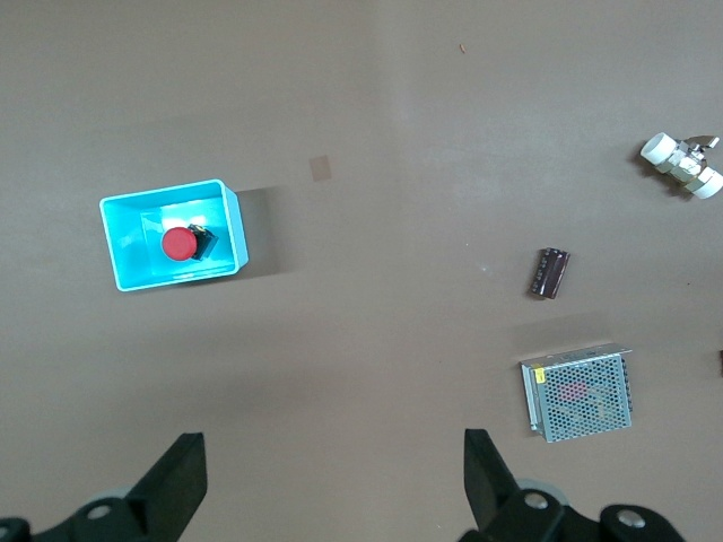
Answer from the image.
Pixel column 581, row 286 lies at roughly 0.566 m from the camera.
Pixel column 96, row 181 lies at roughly 0.558 m from the camera.
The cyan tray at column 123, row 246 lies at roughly 0.518 m from the camera.
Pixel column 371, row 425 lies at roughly 0.586 m from the camera.
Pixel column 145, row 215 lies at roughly 0.560 m from the camera.
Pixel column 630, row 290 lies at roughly 0.566 m from the camera.
